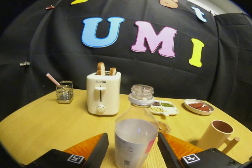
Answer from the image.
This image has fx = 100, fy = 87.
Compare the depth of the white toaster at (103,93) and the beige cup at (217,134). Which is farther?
white toaster
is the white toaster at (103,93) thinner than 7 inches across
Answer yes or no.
yes
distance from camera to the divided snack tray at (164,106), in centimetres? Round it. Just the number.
50
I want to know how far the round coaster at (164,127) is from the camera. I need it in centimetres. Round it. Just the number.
34
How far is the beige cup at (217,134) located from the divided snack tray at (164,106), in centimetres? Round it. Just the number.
34
